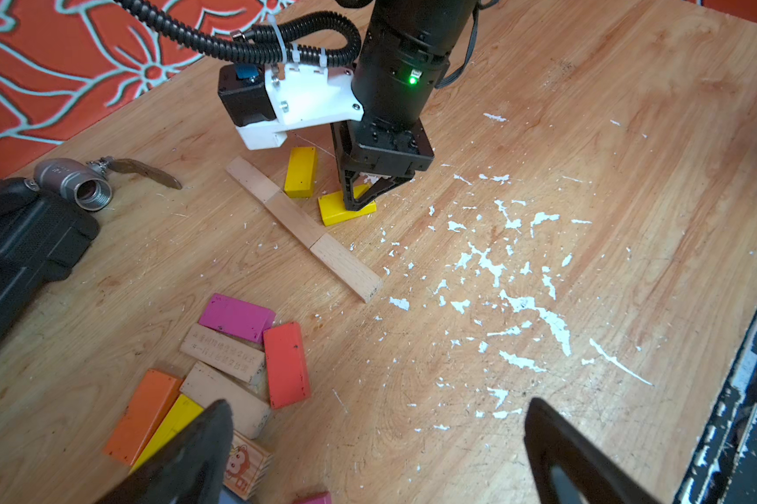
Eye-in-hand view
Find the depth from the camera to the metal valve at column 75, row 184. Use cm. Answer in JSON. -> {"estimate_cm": 31.3}
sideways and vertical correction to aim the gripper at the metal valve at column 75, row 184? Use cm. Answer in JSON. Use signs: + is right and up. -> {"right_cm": -32.3, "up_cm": 0.3}
